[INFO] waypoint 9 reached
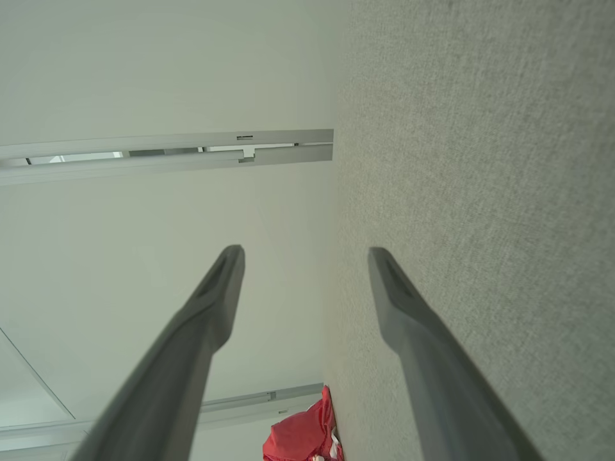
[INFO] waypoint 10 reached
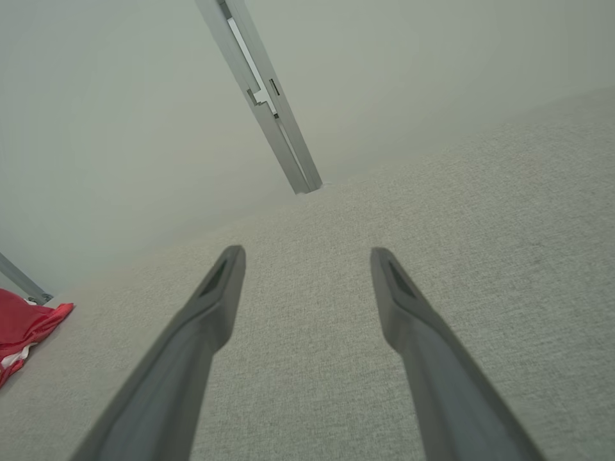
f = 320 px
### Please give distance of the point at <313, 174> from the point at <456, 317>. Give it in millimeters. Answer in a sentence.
Going straight from the point at <313, 174> to the point at <456, 317> covers 595 mm.

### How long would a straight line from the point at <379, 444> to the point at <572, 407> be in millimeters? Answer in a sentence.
The estimated distance from the point at <572, 407> to the point at <379, 444> is 97 mm.

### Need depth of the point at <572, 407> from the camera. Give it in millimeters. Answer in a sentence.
Along the camera's viewing axis, the point at <572, 407> is 153 mm out.

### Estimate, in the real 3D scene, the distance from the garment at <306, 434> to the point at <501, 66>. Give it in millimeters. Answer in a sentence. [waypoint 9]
The distance separating the garment at <306, 434> and the point at <501, 66> is roughly 570 mm.

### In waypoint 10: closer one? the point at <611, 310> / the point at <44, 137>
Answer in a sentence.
The nearer to the camera, of the point at <611, 310> and the point at <44, 137>, is the point at <611, 310>.

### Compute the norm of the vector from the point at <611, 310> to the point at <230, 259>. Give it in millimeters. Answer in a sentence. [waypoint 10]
A string stretched from the point at <611, 310> to the point at <230, 259> would measure 215 mm.

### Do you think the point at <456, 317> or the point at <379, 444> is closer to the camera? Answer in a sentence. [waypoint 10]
From the camera's viewpoint, the closer of the point at <456, 317> and the point at <379, 444> is the point at <379, 444>.

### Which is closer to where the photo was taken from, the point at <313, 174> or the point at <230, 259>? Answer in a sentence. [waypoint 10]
Looking at the point at <313, 174> and the point at <230, 259>, the camera sits closer to the point at <230, 259>.

